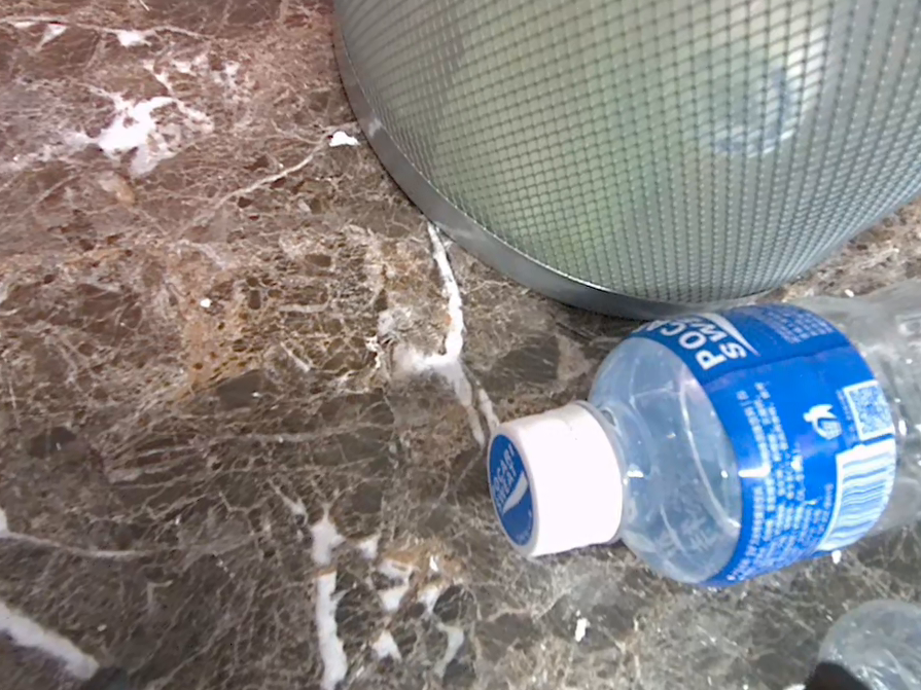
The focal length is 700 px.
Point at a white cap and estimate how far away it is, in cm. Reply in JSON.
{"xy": [555, 463], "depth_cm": 15.5}
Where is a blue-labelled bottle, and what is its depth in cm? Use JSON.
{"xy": [781, 428], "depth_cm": 15.6}
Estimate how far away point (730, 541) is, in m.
0.16
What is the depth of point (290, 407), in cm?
19.5
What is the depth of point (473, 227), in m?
0.22
